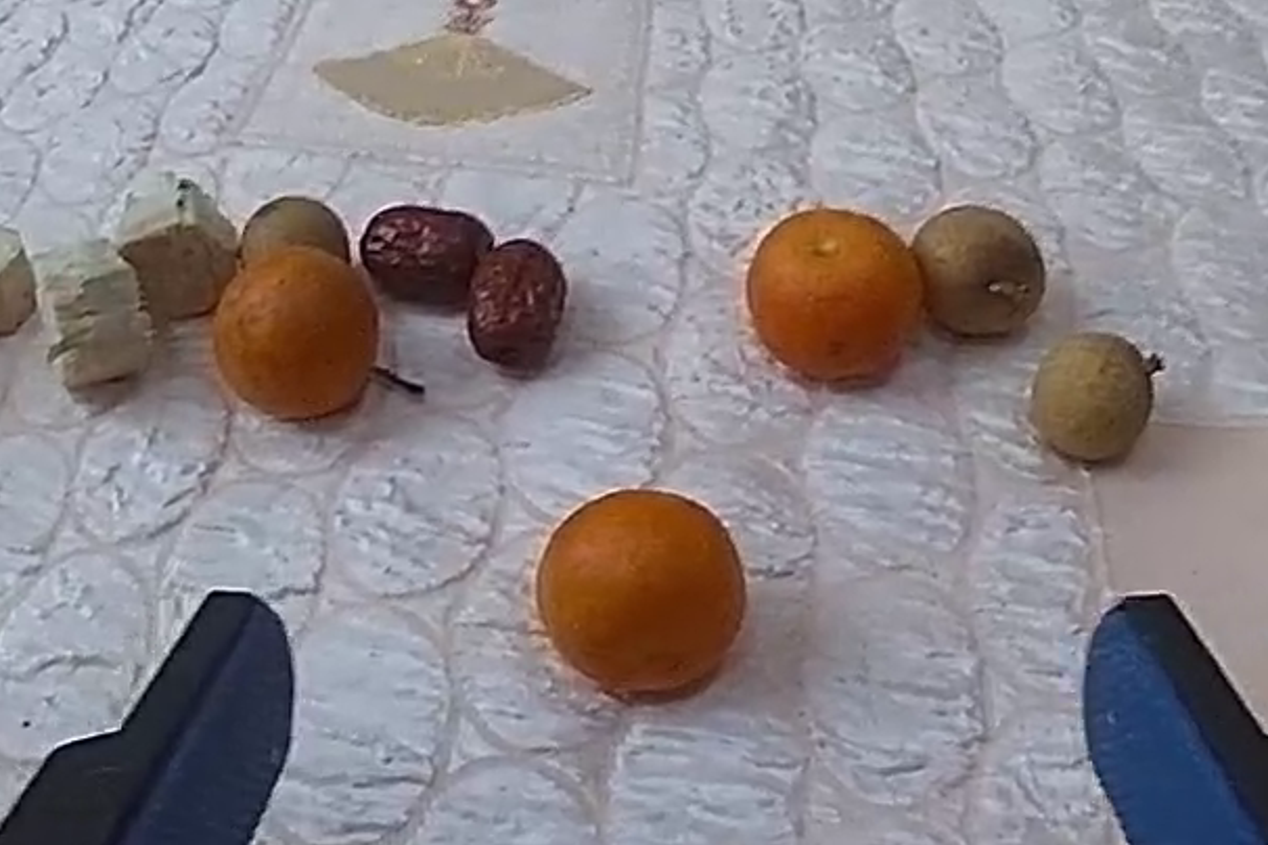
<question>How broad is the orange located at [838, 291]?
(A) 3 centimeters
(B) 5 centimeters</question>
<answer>(A) 3 centimeters</answer>
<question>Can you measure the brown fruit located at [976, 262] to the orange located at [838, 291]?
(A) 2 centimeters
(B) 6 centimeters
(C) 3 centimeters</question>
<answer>(C) 3 centimeters</answer>
